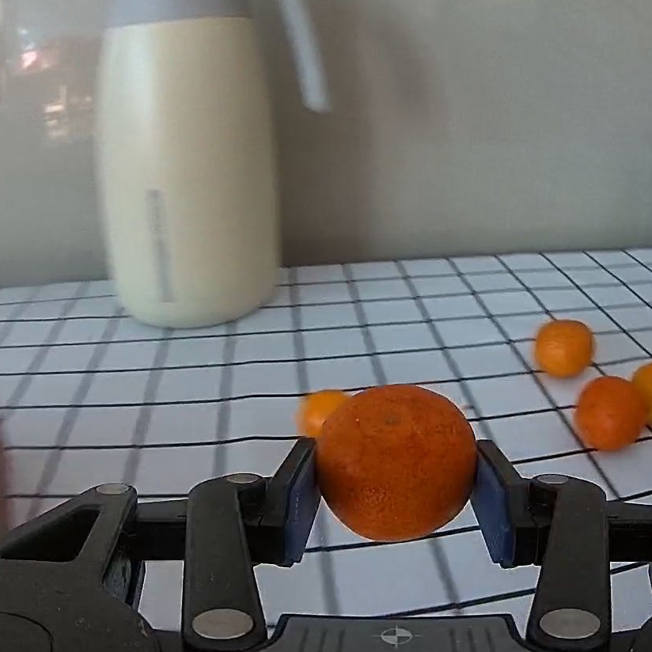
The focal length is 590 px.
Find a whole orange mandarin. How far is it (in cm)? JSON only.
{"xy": [396, 460], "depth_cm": 12.8}
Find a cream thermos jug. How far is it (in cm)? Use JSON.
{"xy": [187, 144], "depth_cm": 35.7}
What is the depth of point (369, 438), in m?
0.131
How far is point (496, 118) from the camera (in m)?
0.533
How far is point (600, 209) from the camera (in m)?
0.590
